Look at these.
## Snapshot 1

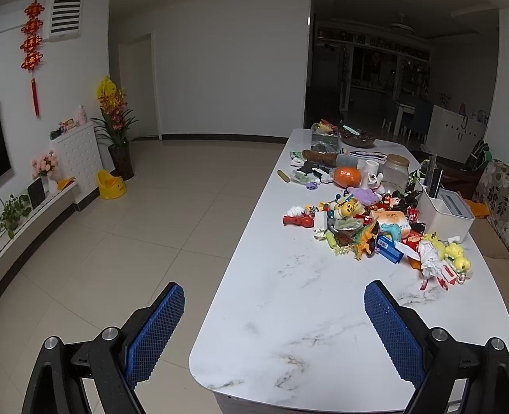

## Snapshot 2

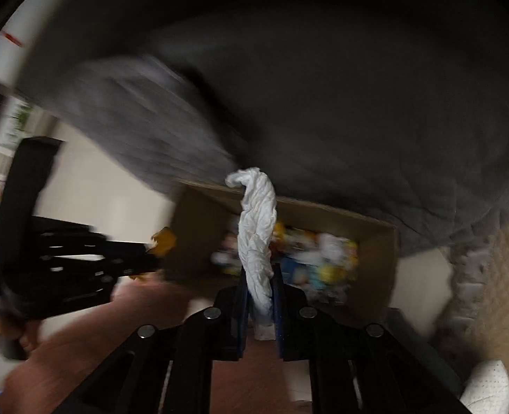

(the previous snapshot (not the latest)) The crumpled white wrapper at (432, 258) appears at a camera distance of 452 millimetres.
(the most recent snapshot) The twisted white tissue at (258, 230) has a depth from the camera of 123 millimetres.
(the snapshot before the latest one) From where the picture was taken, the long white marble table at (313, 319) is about 425 millimetres away.
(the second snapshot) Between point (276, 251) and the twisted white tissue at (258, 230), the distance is 431 millimetres.
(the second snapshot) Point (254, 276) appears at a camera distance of 107 millimetres.
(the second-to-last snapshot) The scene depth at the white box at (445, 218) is 539 millimetres.
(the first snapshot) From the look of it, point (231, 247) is 1643 millimetres from the camera.
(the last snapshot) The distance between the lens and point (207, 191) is 418 millimetres.
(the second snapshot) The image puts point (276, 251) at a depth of 539 millimetres.
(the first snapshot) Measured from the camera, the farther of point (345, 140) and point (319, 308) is point (345, 140).
